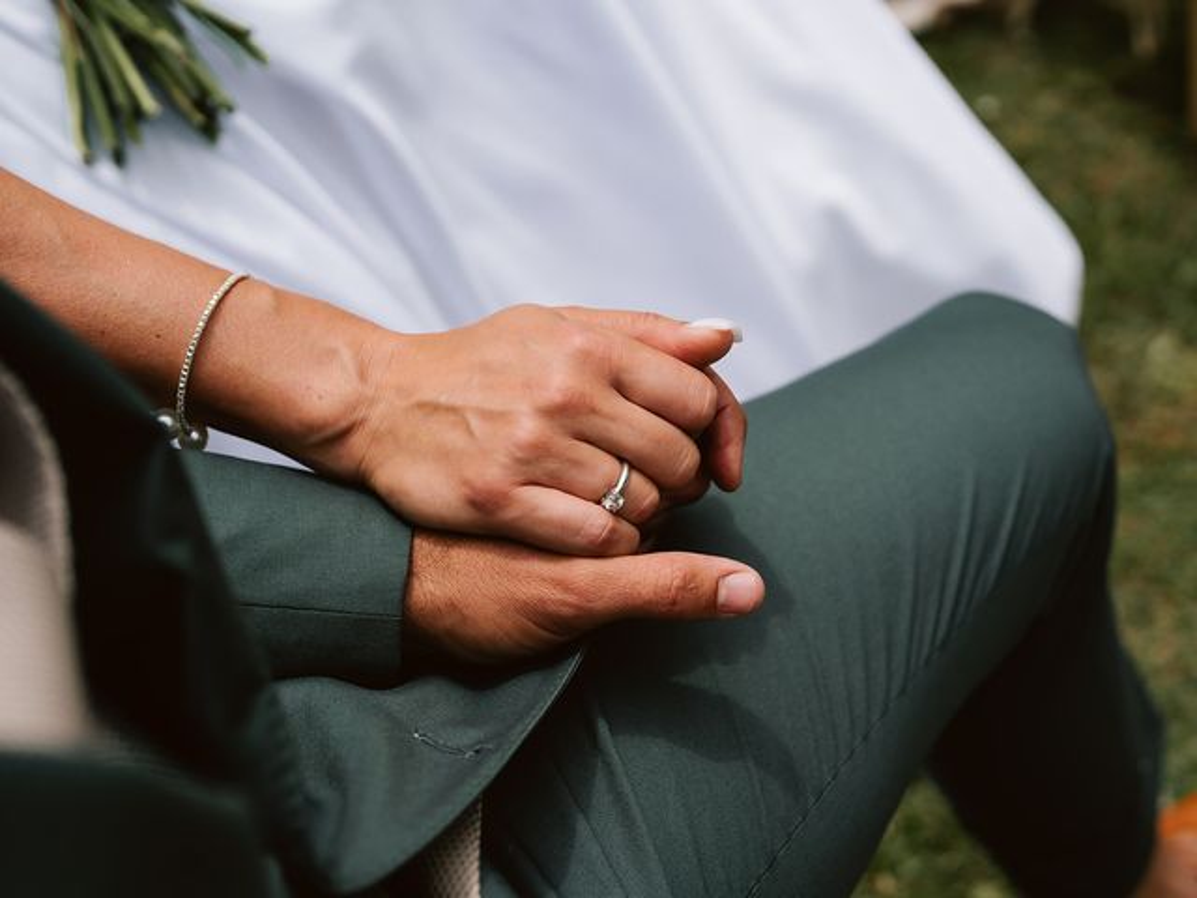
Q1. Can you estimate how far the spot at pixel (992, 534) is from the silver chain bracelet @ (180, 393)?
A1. around 26.3 cm

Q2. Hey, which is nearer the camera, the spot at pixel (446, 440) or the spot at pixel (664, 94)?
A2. the spot at pixel (446, 440)

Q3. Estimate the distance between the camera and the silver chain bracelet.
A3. around 67.2 cm

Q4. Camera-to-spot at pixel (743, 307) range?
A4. around 86.9 cm

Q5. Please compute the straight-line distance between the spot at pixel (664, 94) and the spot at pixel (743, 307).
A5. around 9.0 cm

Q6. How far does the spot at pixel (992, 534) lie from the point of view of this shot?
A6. around 70.9 cm

